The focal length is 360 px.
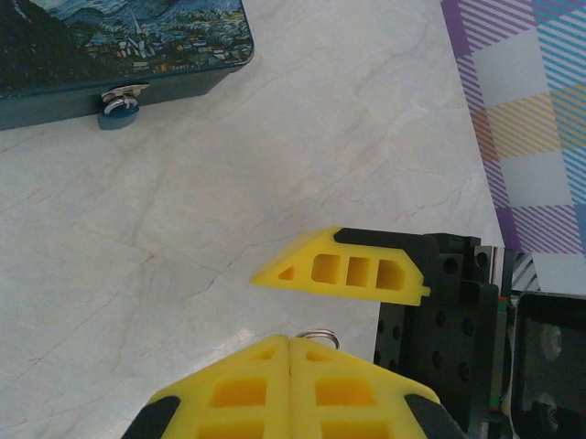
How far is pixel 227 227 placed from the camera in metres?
0.310

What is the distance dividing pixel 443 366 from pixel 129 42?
223mm

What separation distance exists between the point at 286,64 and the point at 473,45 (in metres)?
0.366

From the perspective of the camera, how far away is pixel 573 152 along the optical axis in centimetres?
50.9

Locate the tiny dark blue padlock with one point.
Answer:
(120, 110)

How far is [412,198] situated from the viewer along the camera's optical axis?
1.466 feet

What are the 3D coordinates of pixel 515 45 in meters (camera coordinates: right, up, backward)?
(0.323, 0.248, -0.503)

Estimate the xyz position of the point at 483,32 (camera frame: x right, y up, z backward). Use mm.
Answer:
(289, 278, -524)

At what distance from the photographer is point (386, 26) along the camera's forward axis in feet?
1.388

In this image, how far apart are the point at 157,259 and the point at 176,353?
77mm

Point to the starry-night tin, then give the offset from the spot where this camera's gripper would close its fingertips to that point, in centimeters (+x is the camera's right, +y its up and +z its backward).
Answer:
(111, 47), offset (-9.6, 12.9, -10.0)

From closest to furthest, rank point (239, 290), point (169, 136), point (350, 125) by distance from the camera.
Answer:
point (169, 136)
point (239, 290)
point (350, 125)

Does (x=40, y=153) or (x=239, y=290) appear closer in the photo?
(x=40, y=153)

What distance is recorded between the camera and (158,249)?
0.913 ft

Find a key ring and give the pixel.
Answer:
(318, 336)

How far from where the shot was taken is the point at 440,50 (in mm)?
482

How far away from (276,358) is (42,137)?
243mm

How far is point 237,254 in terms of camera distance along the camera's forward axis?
315mm

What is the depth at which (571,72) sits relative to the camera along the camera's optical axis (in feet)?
1.547

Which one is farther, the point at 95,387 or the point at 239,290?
the point at 239,290
